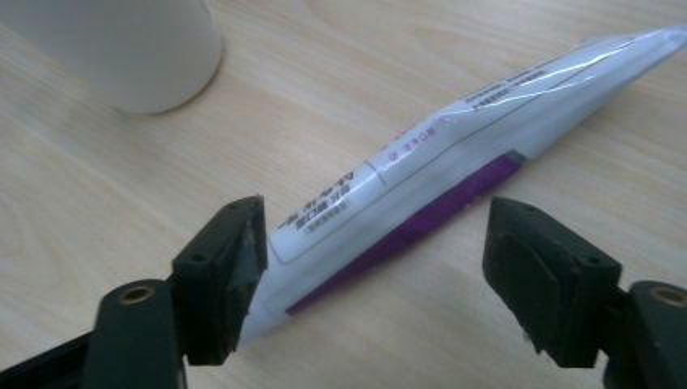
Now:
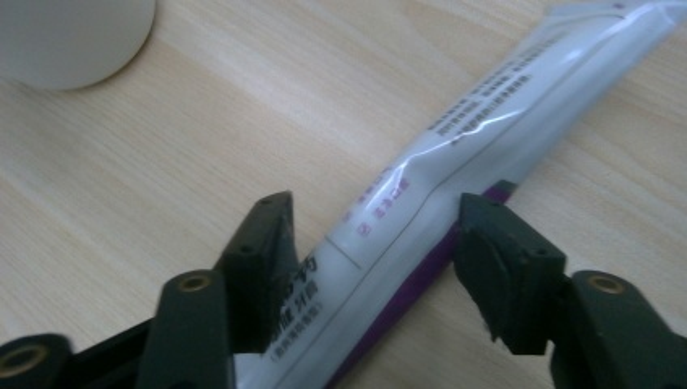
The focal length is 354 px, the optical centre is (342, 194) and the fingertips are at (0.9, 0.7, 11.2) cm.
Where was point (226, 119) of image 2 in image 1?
[279, 124]
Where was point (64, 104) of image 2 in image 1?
[151, 125]
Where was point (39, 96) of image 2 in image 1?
[132, 120]
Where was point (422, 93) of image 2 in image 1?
[434, 91]
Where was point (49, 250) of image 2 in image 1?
[141, 234]
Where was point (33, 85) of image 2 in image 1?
[126, 110]
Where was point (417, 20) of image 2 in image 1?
[425, 39]
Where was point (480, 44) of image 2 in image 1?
[478, 52]
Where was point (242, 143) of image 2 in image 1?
[293, 141]
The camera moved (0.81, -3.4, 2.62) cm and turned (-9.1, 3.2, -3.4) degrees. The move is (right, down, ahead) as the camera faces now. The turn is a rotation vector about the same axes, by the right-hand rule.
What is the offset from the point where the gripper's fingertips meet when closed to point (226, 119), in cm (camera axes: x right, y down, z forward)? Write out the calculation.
Match in image 1: (279, 124)
Lens distortion: small
Without the rotation = (279, 124) rotated by (9.1, -3.2, 3.4) degrees = (261, 57)
Shift in y = 57 - 119 = -62 px
Pixels from centre = 57 - 194 = -137 px
Depth = (focal length * move down - pixels from centre * move ahead) / shift = (354 * (-3.4) - (-137) * 2.62) / (-62) = (-1203.6 - (-358.94)) / (-62) = -844.66 / (-62) = 13.6 cm
Right of the camera = (x - centre x) * depth / focal length = (226 - 342) * 13.6 / 354 = -4.5 cm
Down from the camera = (y - centre y) * depth / focal length = (119 - 194) * 13.6 / 354 = -2.9 cm
From the fingertips = (right, down, depth) - fingertips = (-4.5, -2.9, 13.6) - (0.9, 0.7, 11.2) = (-5.4, -3.6, 2.4) cm
Between the fingers? no
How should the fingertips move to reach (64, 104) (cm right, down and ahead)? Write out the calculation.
Match in image 1: (151, 125)
Lens distortion: small
Without the rotation = (151, 125) rotated by (9.1, -3.2, 3.4) degrees = (121, 48)
Shift in x = 121 - 64 = 57 px
Pixels from centre = 121 - 342 = -221 px
Depth = (focal length * move right - pixels from centre * move ahead) / shift = (354 * 0.81 - (-221) * 2.62) / 57 = (286.74 - (-579.02)) / 57 = 865.76 / 57 = 15.2 cm
Right of the camera ≈ -12.1 cm
Down from the camera ≈ -3.9 cm
From the fingertips = (right, down, depth) - fingertips = (-12.1, -3.9, 15.2) - (0.9, 0.7, 11.2) = (-13.0, -4.6, 4.0) cm
Between the fingers? no
